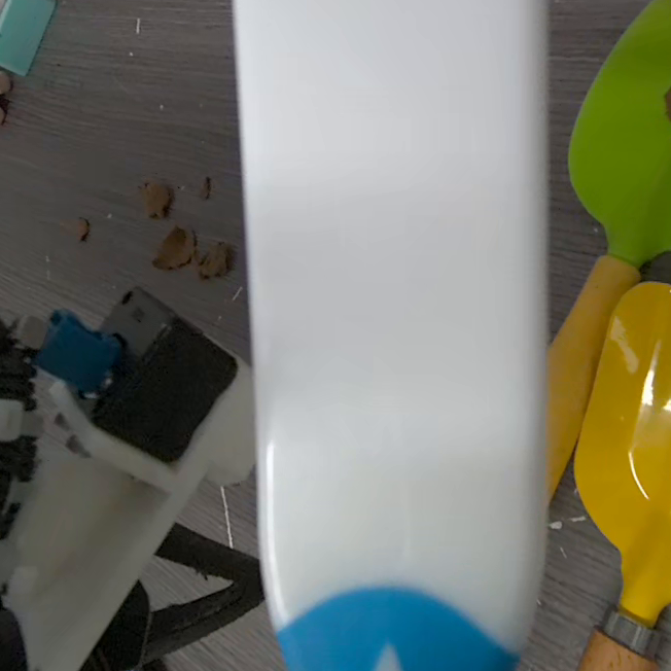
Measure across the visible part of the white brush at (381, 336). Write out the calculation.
Real span ≈ 3.2 cm
Edges: (251, 339), (547, 333)
Span in pixels = √((547 - 251)² + (339 - 333)²) = 296 px
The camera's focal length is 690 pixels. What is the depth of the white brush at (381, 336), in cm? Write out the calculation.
Distance from the camera = focal length × real span / span in pixels = 690 × 3.2 / 296 = 7.5 cm
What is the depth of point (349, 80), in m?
0.070
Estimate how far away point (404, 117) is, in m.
0.069
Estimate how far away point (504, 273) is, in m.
0.071
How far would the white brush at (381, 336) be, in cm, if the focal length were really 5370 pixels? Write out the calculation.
Distance from the camera = focal length × real span / span in pixels = 5370 × 3.2 / 296 = 58.1 cm
